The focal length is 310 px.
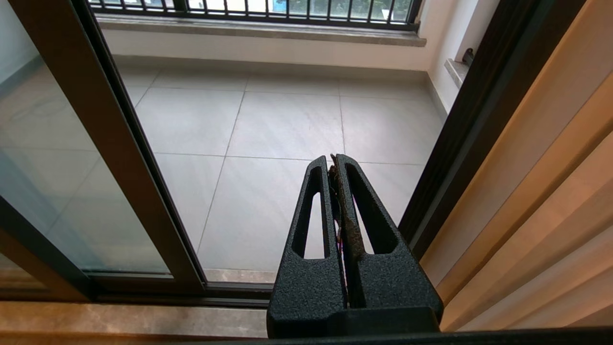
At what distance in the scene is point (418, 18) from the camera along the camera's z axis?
1.88 meters

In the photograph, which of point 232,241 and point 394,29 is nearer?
point 232,241

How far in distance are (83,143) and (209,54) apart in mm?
1542

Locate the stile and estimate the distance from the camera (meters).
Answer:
(110, 144), 0.571 meters

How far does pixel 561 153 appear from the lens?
15.35 inches

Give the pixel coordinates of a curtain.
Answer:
(550, 191)

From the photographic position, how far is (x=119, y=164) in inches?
23.93

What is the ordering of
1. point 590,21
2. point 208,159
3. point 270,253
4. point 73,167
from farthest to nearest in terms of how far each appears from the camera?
1. point 208,159
2. point 270,253
3. point 73,167
4. point 590,21

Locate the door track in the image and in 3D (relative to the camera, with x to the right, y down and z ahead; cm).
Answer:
(237, 294), at (-23.4, 39.7, 103.5)

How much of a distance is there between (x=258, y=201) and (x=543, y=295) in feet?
3.44

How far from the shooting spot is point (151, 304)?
1.00 metres

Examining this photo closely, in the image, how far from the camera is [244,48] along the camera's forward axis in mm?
1906

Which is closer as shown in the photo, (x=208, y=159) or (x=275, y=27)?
(x=208, y=159)

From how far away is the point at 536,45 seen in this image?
1.247ft

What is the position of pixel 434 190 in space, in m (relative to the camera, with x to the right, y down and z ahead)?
(0.269, 0.029, 0.653)

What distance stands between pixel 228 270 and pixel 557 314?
951 millimetres

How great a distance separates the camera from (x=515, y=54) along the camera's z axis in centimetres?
42.0

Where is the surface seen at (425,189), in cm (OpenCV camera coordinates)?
(25.8, 2.7, 67.3)

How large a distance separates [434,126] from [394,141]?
0.948ft

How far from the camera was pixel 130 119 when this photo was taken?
0.55 m
